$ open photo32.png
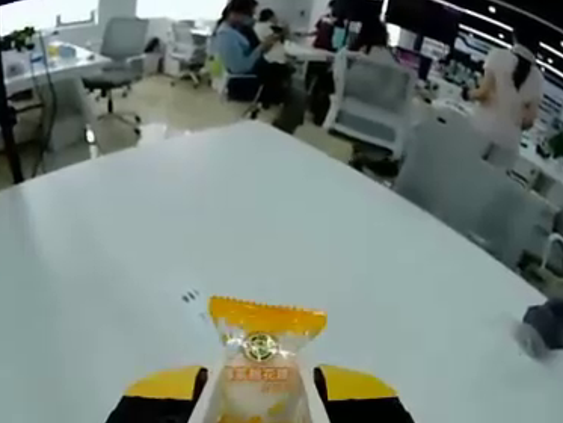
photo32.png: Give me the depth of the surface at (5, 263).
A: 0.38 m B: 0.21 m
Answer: A
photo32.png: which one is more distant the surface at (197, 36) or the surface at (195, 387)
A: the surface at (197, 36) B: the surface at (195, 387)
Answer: A
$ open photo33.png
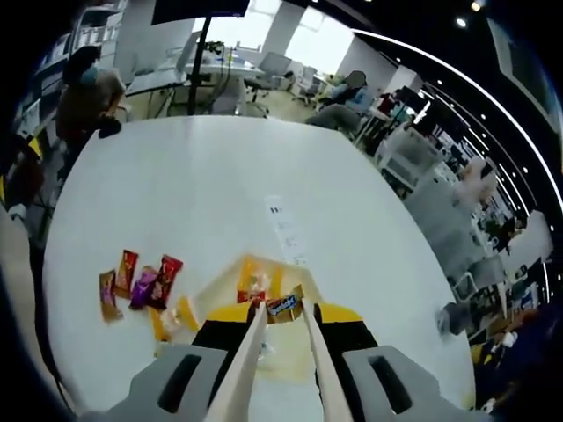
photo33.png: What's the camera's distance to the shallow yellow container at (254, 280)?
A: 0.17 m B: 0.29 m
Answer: B
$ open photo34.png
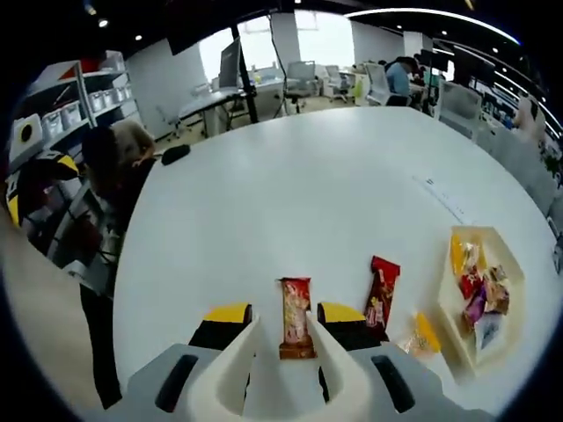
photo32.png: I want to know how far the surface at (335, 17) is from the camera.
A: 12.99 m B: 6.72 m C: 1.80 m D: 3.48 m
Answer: D
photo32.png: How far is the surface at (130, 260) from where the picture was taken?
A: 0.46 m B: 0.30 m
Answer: A
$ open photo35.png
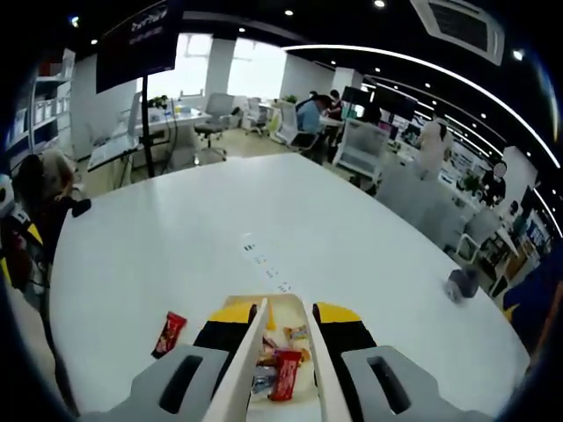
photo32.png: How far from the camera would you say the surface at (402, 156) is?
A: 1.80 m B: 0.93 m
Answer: A
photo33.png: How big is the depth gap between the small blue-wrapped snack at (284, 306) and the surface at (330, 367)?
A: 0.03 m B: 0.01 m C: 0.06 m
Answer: C
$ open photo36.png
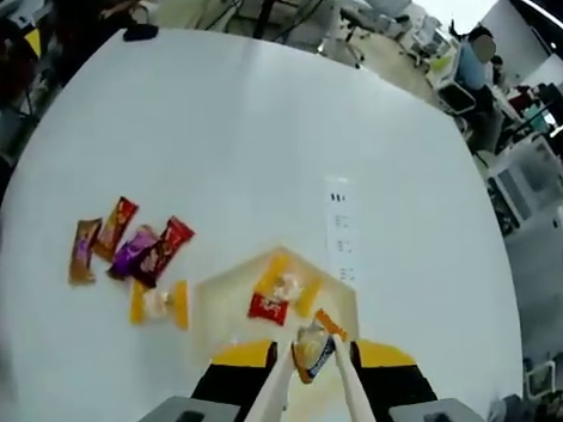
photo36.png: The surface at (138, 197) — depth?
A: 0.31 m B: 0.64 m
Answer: A
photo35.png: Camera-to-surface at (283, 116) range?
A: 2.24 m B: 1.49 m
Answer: A
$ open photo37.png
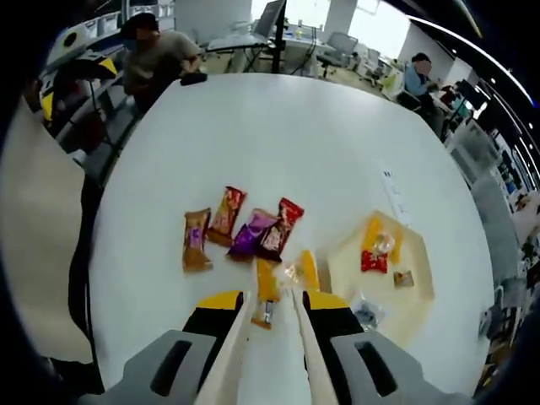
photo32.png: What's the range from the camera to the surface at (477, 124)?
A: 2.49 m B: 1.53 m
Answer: B
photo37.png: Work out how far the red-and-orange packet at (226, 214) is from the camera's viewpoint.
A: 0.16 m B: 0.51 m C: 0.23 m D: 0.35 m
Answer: C
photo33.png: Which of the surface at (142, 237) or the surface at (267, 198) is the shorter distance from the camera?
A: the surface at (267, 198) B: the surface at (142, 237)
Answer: B
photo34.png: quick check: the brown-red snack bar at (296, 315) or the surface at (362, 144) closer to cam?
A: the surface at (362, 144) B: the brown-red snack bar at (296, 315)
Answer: B
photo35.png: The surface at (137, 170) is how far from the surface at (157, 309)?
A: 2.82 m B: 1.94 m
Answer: A
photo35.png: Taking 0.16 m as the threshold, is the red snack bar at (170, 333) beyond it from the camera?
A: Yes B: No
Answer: A
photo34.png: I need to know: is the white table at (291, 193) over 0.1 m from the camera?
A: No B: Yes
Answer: B
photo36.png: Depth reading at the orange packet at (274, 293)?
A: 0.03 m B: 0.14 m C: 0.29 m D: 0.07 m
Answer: C
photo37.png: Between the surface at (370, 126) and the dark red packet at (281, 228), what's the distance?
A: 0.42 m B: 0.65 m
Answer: A
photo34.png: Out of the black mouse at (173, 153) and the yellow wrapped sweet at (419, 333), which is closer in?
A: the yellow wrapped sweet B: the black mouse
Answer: A
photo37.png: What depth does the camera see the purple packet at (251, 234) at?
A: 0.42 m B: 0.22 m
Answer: B
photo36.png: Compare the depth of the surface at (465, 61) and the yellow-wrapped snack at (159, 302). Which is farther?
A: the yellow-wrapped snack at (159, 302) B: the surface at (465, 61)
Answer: B
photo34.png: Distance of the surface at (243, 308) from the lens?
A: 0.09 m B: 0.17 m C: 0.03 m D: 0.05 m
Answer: A
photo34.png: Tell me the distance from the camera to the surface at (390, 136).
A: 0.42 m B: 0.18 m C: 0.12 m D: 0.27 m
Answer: A
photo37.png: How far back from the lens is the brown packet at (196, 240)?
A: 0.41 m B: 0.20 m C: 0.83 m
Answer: B
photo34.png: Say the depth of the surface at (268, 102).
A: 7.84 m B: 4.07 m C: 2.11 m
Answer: C
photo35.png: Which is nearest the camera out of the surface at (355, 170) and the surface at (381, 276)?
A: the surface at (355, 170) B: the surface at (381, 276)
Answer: B
